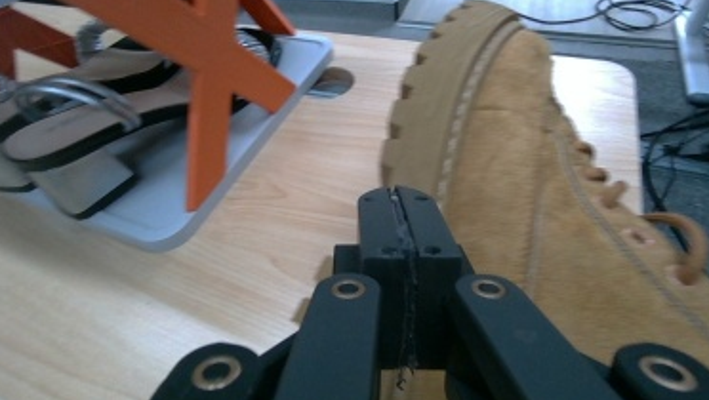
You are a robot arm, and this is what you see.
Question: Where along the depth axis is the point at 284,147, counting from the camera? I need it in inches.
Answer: The camera sees the point at 284,147 at a depth of 12.9 inches.

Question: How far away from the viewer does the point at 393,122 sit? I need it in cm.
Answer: The distance from the camera to the point at 393,122 is 17.9 centimetres.

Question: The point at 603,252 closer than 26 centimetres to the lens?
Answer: Yes

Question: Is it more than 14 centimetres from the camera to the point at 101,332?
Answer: Yes

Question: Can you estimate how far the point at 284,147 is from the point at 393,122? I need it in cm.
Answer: Straight-line distance, the point at 393,122 to the point at 284,147: 16.5 centimetres.

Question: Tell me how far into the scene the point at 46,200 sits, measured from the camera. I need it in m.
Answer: In this image, the depth of the point at 46,200 is roughly 0.303 metres.

